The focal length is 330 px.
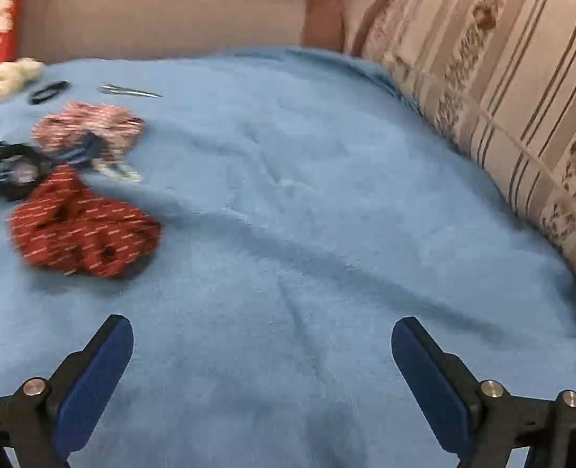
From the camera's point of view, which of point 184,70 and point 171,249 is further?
point 184,70

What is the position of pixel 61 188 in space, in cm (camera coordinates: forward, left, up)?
(16.5, 14.0, 2.7)

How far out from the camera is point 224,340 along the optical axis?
163 millimetres

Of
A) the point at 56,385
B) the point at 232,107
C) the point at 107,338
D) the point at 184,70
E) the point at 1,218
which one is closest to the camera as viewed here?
the point at 56,385

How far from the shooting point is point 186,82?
1.267ft

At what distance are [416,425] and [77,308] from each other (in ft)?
0.648

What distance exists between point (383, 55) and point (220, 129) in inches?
16.54

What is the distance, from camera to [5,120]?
239 millimetres

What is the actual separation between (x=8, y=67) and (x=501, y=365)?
2.059 ft

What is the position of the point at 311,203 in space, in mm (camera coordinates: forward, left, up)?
(254, -19, 24)

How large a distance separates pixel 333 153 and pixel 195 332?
0.226 m

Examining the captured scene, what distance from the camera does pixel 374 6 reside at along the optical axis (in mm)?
540

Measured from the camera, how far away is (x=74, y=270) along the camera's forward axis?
0.155 metres

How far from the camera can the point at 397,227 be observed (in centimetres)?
25.9

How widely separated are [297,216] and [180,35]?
45.9 cm

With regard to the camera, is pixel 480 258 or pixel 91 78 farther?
pixel 91 78

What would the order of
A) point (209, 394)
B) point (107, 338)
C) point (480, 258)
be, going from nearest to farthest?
point (107, 338), point (209, 394), point (480, 258)

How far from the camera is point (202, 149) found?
0.900ft

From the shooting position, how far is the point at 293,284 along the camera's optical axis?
0.198m

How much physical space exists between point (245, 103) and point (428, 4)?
410 mm

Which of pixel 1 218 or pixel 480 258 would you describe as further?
pixel 480 258

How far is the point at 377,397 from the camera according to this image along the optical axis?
0.155 m

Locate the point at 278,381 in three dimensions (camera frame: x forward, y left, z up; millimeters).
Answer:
(153, 4, -75)
